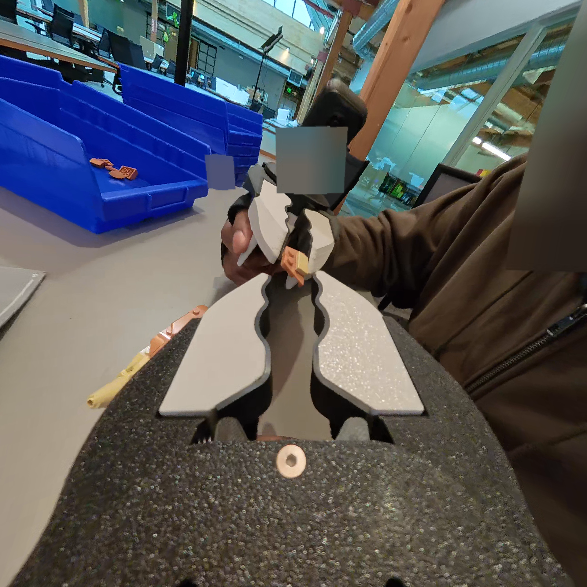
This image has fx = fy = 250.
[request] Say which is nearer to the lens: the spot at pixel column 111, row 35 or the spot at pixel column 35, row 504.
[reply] the spot at pixel column 35, row 504
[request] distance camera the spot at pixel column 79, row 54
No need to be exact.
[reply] 2.22 meters
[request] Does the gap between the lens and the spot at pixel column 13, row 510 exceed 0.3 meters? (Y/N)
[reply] N
